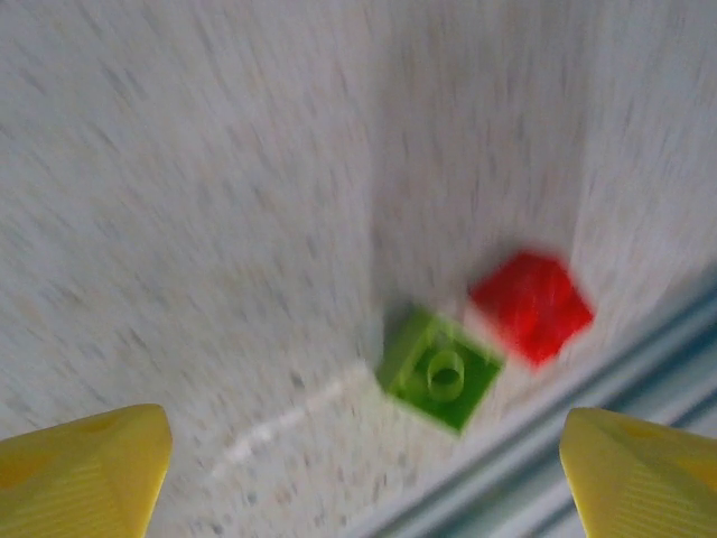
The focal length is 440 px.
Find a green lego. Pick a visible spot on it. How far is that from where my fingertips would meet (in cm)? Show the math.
Where the fingertips would meet: pixel (364, 428), depth ≈ 9.3 cm
Green lego: pixel (439, 372), depth ≈ 14.6 cm
Ahead = object depth − fingertip depth = 14.6 − 9.3 = 5.3 cm
Right of the fingertips ≈ 2.6 cm
Down from the fingertips ≈ 0.1 cm
Total distance = √(ahead² + right² + down²) = √(5.3² + 2.6² + 0.1²) = 5.9 cm
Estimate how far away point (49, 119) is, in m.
0.129
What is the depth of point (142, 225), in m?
0.139
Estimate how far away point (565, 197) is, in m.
0.169
